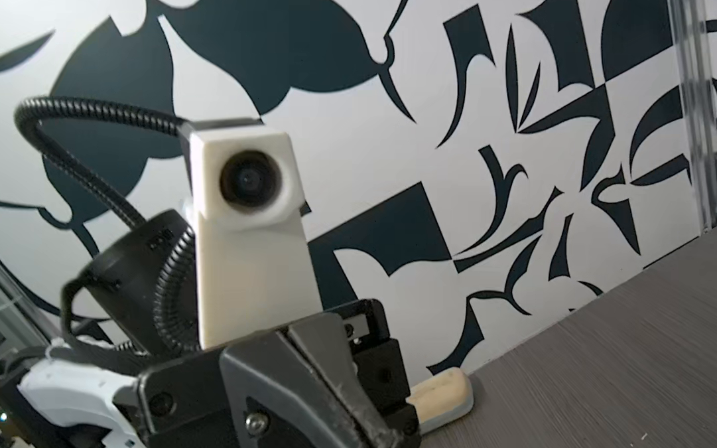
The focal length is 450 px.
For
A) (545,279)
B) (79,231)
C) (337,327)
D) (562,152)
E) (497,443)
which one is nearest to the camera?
(337,327)

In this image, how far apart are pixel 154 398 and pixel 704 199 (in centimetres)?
89.3

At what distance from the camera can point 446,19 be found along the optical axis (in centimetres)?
62.7

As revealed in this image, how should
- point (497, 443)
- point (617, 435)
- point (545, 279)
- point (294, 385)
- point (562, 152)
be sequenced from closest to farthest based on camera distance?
point (294, 385) → point (617, 435) → point (497, 443) → point (562, 152) → point (545, 279)

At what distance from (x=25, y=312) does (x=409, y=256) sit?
0.519 meters

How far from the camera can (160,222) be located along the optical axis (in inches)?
9.54

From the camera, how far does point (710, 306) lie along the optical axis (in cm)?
55.5

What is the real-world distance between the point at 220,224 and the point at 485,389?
583 mm

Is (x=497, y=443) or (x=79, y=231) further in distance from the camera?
(x=79, y=231)

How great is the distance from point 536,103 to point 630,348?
370mm

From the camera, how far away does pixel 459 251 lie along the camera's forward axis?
717 mm

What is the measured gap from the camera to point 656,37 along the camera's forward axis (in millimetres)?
662

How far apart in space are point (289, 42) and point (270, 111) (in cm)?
8.5

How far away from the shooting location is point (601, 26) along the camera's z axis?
65.0 centimetres

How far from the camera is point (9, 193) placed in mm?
630

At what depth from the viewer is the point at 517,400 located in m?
0.592

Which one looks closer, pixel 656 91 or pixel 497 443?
pixel 497 443

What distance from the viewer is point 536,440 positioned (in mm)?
523

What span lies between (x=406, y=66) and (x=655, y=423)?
0.538 m

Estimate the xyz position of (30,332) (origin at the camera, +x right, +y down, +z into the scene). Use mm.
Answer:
(-421, 136, 651)

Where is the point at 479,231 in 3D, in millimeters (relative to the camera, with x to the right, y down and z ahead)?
(202, 13, 713)

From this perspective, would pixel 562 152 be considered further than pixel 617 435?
Yes

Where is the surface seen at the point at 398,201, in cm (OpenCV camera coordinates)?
(6.5, -3.0, 68.5)
